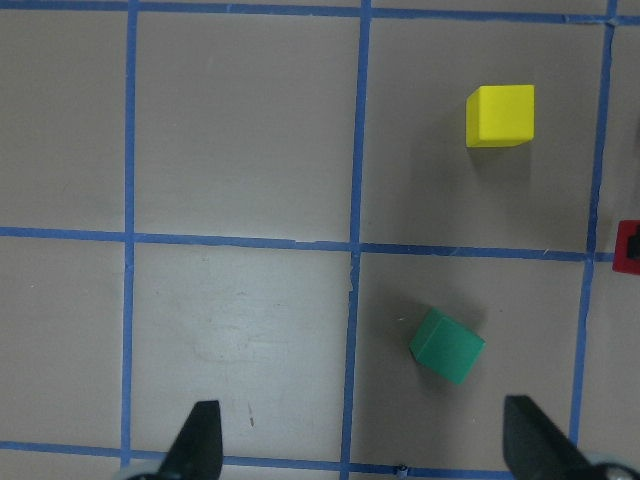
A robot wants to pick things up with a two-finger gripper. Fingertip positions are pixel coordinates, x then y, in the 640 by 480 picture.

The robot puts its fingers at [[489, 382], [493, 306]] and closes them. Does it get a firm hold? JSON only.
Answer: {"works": false, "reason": "slips"}

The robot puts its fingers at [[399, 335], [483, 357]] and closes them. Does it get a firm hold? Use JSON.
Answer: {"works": true}

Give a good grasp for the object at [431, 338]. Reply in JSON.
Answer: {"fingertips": [[405, 323], [483, 357]]}

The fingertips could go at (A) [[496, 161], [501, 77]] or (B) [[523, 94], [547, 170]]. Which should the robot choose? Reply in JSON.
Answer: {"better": "A", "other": "finger_hits_object"}

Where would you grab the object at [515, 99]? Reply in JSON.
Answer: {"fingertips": [[484, 80], [505, 157]]}

